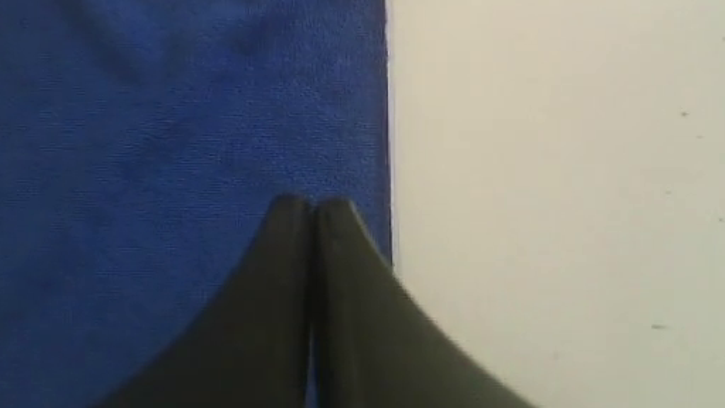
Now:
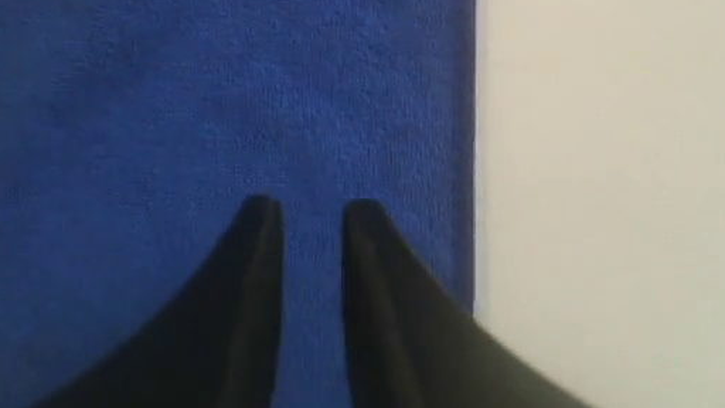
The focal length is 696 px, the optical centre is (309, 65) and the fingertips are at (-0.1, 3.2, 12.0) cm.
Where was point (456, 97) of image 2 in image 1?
[379, 159]
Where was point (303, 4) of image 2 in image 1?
[285, 102]
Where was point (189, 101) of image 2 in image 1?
[212, 163]
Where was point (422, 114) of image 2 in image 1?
[359, 169]
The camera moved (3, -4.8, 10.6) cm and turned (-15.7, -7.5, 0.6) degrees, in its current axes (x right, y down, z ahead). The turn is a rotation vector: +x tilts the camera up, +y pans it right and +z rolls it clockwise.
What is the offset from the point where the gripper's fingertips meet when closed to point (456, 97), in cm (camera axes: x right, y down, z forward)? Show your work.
In image 1: (379, 159)
Lens distortion: small
Corrected for the turn = (379, 159) rotated by (15.7, 7.5, -0.6) degrees = (473, -34)
Shift in y = -34 - 97 = -131 px
Pixels from centre = -34 - 65 = -99 px
Depth = (focal length · move down - pixels from centre · move ahead) / shift = (696 · (-4.8) - (-99) · 10.6) / (-131) = (-3340.8 - (-1049.4)) / (-131) = -2291.4 / (-131) = 17.5 cm
Right of the camera = (x - centre x) · depth / focal length = (456 - 309) · 17.5 / 696 = 3.7 cm
Down from the camera = (y - centre y) · depth / focal length = (97 - 65) · 17.5 / 696 = 0.8 cm
Offset = (right, down, depth) - fingertips = (3.7, 0.8, 17.5) - (-0.1, 3.2, 12.0) = (3.8, -2.4, 5.5) cm
Between the fingers? no
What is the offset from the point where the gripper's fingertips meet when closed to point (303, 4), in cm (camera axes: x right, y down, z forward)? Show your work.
In image 1: (285, 102)
Lens distortion: small
Corrected for the turn = (285, 102) rotated by (15.7, 7.5, -0.6) degrees = (377, -92)
Shift in y = -92 - 4 = -96 px
Pixels from centre = -92 - 65 = -157 px
Depth = (focal length · move down - pixels from centre · move ahead) / shift = (696 · (-4.8) - (-157) · 10.6) / (-96) = (-3340.8 - (-1664.2)) / (-96) = -1676.6 / (-96) = 17.5 cm
Right of the camera = (x - centre x) · depth / focal length = (303 - 309) · 17.5 / 696 = -0.2 cm
Down from the camera = (y - centre y) · depth / focal length = (4 - 65) · 17.5 / 696 = -1.5 cm
Offset = (right, down, depth) - fingertips = (-0.2, -1.5, 17.5) - (-0.1, 3.2, 12.0) = (-0.1, -4.7, 5.5) cm
Between the fingers? no
